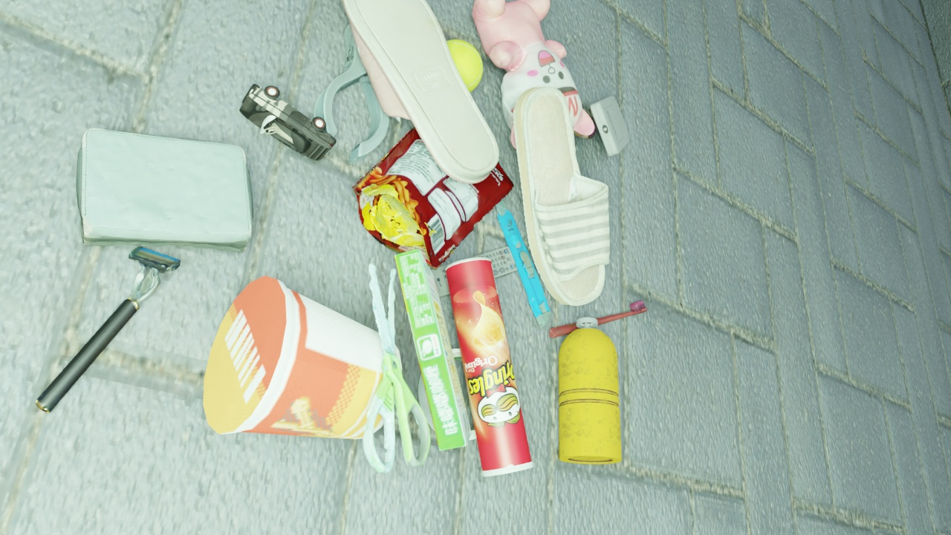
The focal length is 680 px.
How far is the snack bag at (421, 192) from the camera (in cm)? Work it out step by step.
Edge pixels: (353, 188), (512, 182)
Physical size across the line of sight: about 17.5 cm
Size in the image = sqrt((512 - 353)^2 + (188 - 182)^2) = 159 px
Depth = focal length * physical size / size in the image = 680 * 17.5 / 159 = 74.8 cm
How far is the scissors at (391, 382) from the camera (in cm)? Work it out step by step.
Edge pixels: (391, 269), (390, 469)
Physical size across the line of sight: about 16.5 cm
Size in the image = sqrt((391 - 390)^2 + (469 - 269)^2) = 200 px
Depth = focal length * physical size / size in the image = 680 * 16.5 / 200 = 56.1 cm
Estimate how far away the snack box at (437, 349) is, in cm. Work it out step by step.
Edge pixels: (411, 250), (454, 448)
Physical size across the line of sight: about 18.5 cm
Size in the image = sqrt((454 - 411)^2 + (448 - 250)^2) = 203 px
Depth = focal length * physical size / size in the image = 680 * 18.5 / 203 = 62.0 cm
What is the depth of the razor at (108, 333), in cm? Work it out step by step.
Edge pixels: (168, 255), (35, 404)
Physical size across the line of sight: about 15.4 cm
Size in the image = sqrt((168 - 35)^2 + (404 - 255)^2) = 200 px
Depth = focal length * physical size / size in the image = 680 * 15.4 / 200 = 52.4 cm
